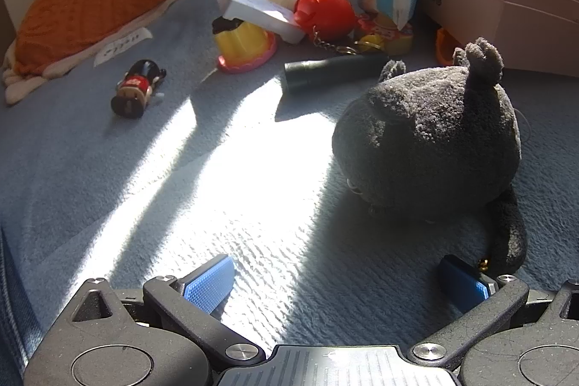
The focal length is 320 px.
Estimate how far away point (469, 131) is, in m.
0.095
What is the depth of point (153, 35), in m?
0.318
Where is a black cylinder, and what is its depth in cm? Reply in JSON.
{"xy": [307, 74], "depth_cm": 19.9}
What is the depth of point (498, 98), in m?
0.095
